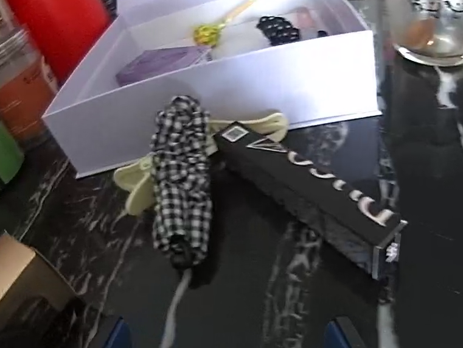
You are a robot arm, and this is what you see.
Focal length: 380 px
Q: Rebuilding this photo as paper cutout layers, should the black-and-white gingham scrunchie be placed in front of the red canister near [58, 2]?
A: yes
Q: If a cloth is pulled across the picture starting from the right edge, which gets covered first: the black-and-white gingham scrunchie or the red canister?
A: the black-and-white gingham scrunchie
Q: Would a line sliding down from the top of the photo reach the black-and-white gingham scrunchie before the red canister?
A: no
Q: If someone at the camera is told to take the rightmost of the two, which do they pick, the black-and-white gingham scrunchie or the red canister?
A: the black-and-white gingham scrunchie
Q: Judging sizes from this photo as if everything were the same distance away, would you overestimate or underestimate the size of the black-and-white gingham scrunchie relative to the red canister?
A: overestimate
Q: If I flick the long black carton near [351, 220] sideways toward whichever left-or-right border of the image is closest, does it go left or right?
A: right
